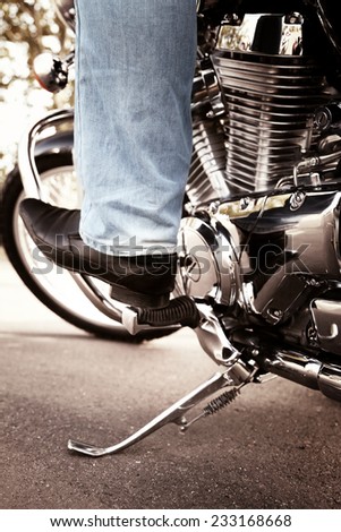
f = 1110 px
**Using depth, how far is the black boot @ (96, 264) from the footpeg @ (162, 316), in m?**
0.15 m

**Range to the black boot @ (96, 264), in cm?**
171 cm

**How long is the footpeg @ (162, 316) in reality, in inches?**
5 in

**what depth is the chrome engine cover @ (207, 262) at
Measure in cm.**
190 cm

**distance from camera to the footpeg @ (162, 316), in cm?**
178 cm

